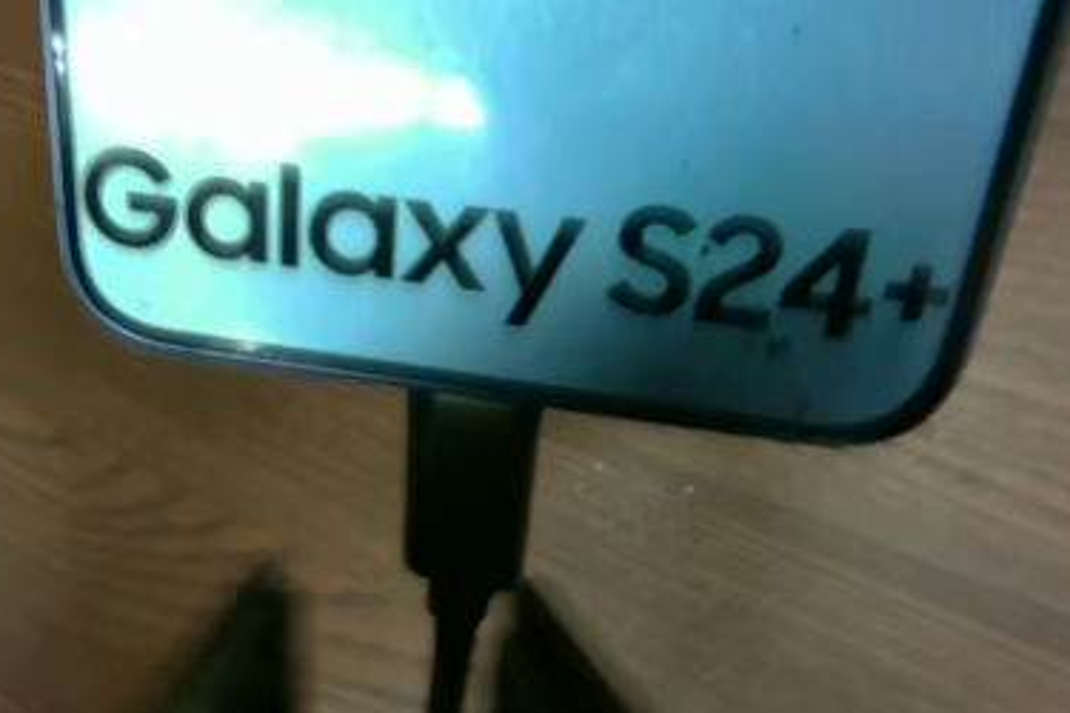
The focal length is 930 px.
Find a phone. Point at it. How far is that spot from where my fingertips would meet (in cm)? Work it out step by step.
Where the fingertips would meet: at (408, 622), depth ≈ 9.5 cm
Phone: at (554, 55), depth ≈ 6.6 cm
Forward = object depth − fingertip depth = 6.6 − 9.5 = -2.9 cm
Right of the fingertips ≈ 1.1 cm
Down from the fingertips ≈ -5.1 cm
Straight-line distance = √(forward² + right² + down²) = √((-2.9)² + 1.1² + (-5.1)²) = 6.0 cm
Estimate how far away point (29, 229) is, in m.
0.475
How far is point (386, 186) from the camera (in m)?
0.073
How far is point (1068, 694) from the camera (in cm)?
29.3
